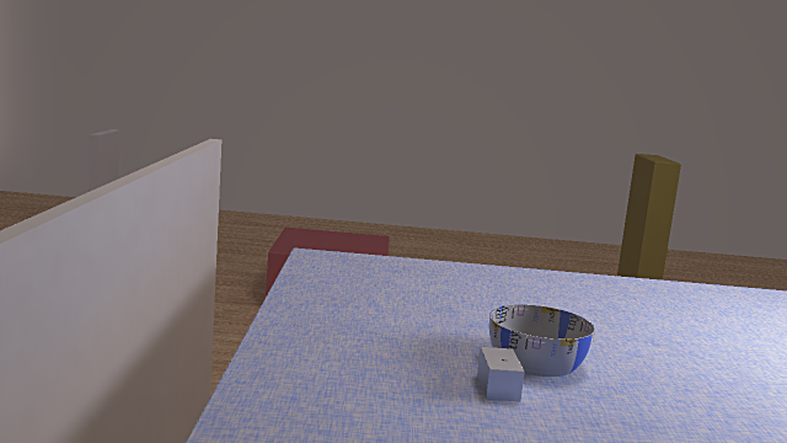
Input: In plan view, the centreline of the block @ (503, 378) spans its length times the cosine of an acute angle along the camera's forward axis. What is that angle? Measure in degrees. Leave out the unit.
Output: 3
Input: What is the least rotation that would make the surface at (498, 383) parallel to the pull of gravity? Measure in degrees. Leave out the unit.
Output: 0
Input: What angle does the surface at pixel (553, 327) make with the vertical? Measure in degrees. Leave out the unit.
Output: 14
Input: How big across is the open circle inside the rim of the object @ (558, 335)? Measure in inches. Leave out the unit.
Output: 5.0
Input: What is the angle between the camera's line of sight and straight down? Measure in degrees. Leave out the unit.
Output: 78
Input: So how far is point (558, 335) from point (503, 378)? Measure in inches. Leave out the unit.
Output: 7.9
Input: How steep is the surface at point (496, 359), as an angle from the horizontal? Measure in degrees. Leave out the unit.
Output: 0
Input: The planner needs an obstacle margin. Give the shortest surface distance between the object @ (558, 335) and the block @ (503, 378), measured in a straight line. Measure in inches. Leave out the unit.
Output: 0.4
